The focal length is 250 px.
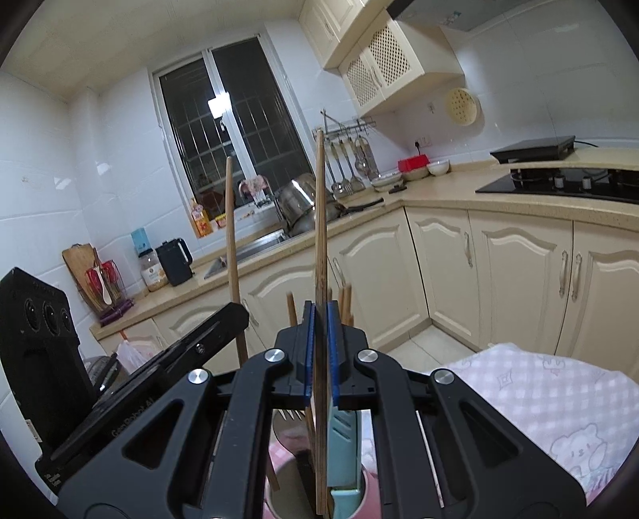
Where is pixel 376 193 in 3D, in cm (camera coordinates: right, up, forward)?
(34.7, 33.5, 153.3)

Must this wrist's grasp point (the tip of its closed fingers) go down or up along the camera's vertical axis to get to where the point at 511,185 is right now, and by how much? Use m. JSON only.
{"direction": "up", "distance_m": 0.247}

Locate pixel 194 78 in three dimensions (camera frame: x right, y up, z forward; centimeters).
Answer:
(-92.4, 122.0, 130.7)

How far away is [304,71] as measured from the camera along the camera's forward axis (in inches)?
56.05

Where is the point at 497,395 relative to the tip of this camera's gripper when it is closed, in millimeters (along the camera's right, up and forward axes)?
(211, -145, 70)

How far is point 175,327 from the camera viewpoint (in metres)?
0.925

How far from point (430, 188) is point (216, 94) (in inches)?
59.54

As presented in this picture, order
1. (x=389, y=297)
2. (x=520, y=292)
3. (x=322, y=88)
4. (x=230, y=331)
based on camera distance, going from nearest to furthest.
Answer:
(x=230, y=331) → (x=520, y=292) → (x=389, y=297) → (x=322, y=88)

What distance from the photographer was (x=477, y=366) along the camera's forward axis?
0.256 metres

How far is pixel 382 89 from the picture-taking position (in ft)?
3.909

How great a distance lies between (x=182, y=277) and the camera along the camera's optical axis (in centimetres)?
112.7

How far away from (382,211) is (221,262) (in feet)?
2.996

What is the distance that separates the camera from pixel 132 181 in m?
1.203

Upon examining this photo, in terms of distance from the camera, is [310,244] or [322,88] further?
[322,88]

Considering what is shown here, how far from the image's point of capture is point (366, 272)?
3.709 feet

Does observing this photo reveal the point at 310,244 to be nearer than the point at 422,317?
Yes

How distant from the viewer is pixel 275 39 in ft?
4.306

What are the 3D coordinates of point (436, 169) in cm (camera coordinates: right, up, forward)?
(72.5, 47.8, 138.7)

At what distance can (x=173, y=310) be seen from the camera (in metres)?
0.918

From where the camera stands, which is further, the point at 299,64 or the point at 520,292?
the point at 299,64

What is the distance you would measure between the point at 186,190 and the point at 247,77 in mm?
916

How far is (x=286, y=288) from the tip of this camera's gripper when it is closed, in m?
0.932

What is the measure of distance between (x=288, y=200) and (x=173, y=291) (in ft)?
2.501

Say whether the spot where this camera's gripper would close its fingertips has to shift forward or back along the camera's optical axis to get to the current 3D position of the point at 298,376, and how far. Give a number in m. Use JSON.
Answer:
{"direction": "back", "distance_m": 0.056}

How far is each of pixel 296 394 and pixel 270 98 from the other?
1817mm

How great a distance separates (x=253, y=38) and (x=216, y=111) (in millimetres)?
703

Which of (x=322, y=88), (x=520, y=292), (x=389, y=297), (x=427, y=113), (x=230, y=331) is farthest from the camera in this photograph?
(x=322, y=88)
